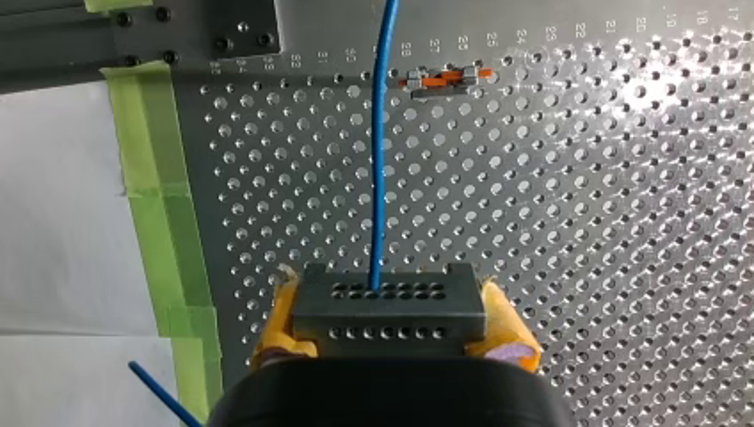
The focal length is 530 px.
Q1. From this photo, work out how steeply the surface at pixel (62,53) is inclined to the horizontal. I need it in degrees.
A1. 4

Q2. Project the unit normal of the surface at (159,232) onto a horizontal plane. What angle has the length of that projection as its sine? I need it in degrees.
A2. 0

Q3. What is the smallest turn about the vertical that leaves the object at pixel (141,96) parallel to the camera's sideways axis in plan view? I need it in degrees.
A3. 84

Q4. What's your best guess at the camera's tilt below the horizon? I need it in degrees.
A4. 77

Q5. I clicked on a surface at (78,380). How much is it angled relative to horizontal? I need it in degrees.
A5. 4

